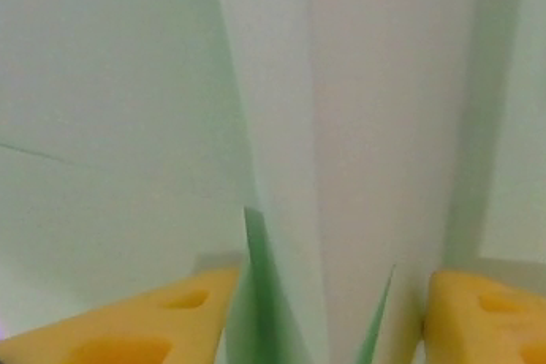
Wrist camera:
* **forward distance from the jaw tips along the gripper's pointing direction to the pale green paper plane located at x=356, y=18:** 1.3 centimetres
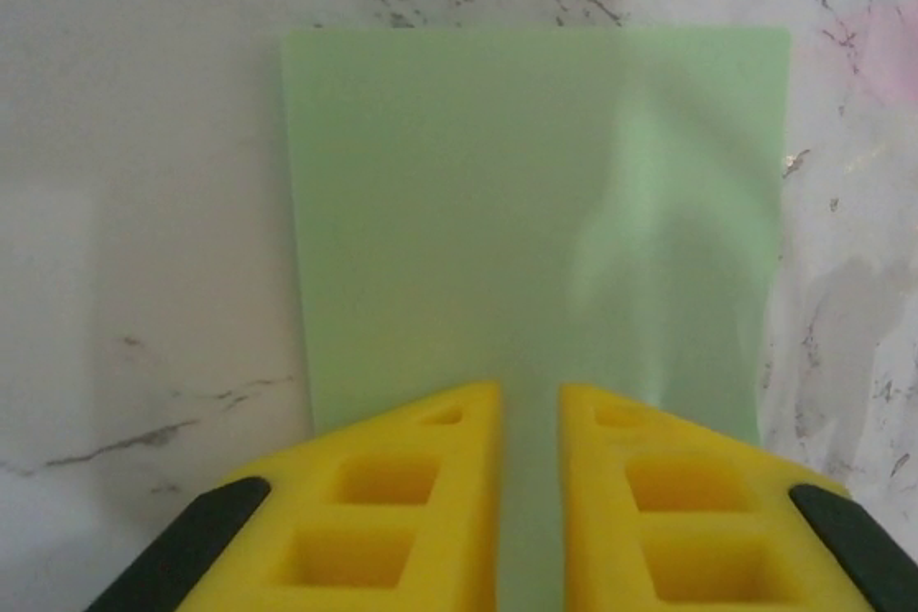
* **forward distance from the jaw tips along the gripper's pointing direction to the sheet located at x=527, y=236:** 1.0 centimetres
